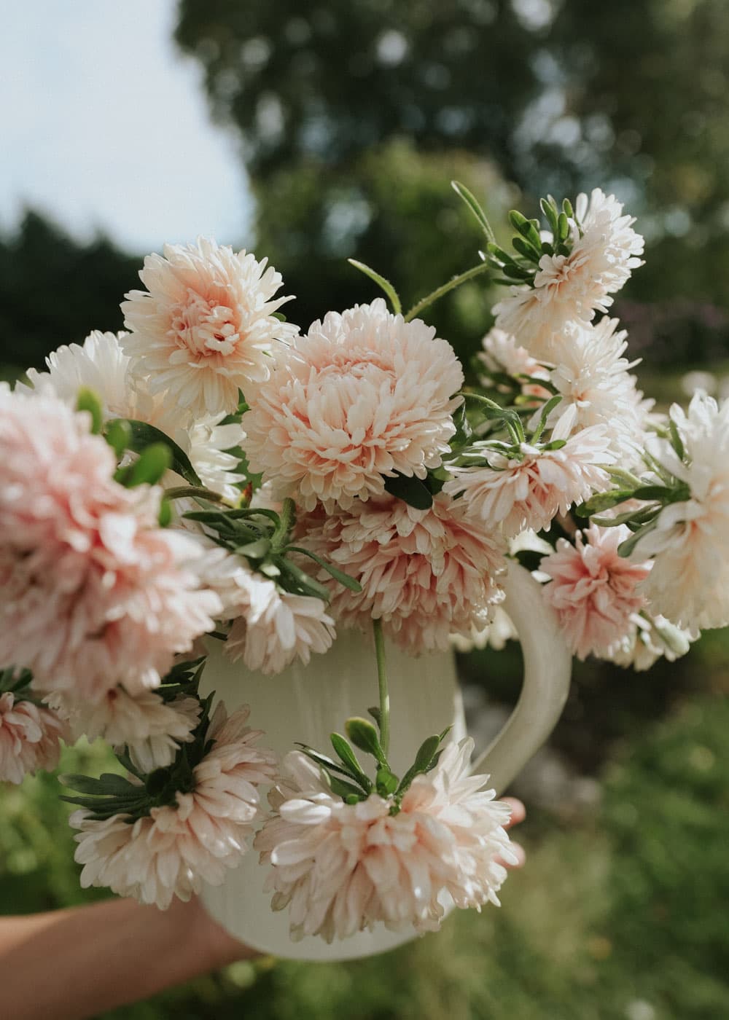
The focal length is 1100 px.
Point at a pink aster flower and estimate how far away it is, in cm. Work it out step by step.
Position in the image: (382, 849)
Edges: (262, 862), (507, 836)
Apparent size = √((507 - 262)² + (862 - 836)²) = 246 px
True size ≈ 7.3 cm
Depth = focal length × true size / apparent size = 1100 × 7.3 / 246 = 32.6 cm
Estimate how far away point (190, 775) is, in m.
0.354
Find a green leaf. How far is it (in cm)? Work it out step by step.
Position in the image: (160, 436)
Edges: (127, 420), (201, 481)
Apparent size = √((201 - 127)² + (481 - 420)²) = 96 px
True size ≈ 3.3 cm
Depth = focal length × true size / apparent size = 1100 × 3.3 / 96 = 37.8 cm
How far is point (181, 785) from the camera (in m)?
0.352
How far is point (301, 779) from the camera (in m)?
0.345
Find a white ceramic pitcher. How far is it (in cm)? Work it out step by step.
Position in the image: (410, 723)
Edges: (203, 895), (542, 601)
Apparent size = √((542 - 203)² + (895 - 601)²) = 449 px
True size ≈ 18.1 cm
Depth = focal length × true size / apparent size = 1100 × 18.1 / 449 = 44.3 cm
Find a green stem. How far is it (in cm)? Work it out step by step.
Position in the image: (382, 686)
Edges: (377, 620), (386, 756)
Apparent size = √((386 - 377)² + (756 - 620)²) = 136 px
True size ≈ 4.4 cm
Depth = focal length × true size / apparent size = 1100 × 4.4 / 136 = 35.6 cm
